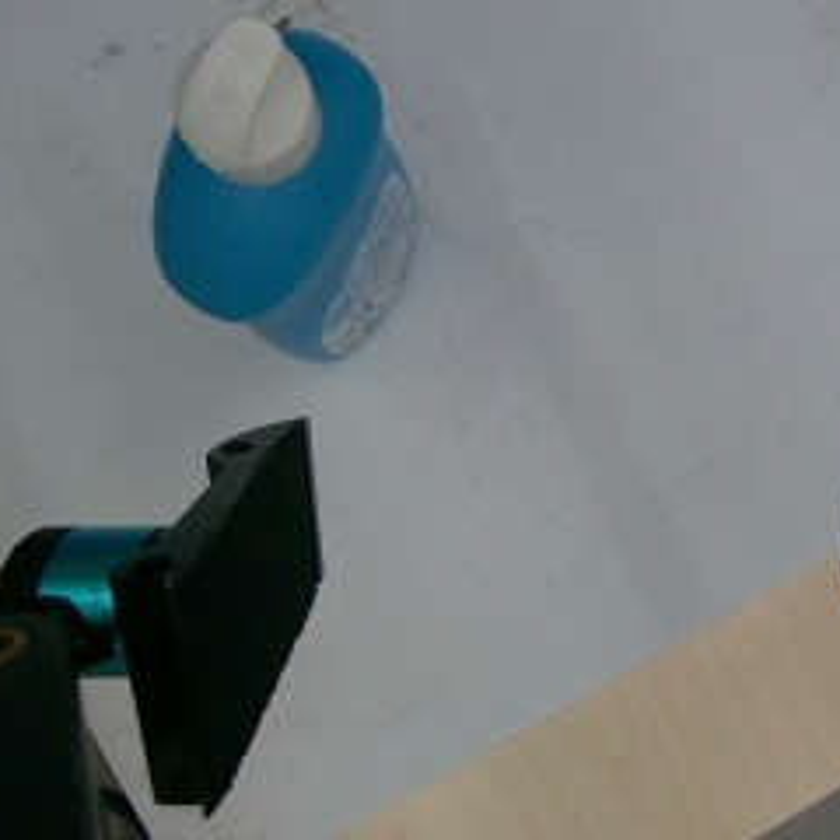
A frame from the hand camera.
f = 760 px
1. Looking at the white cap near <243, 92>, how wide is it?
approx. 0.032 meters
2. Tell which is farther away: the white cap near <243, 92> or the bottle near <285, 211>.
the bottle
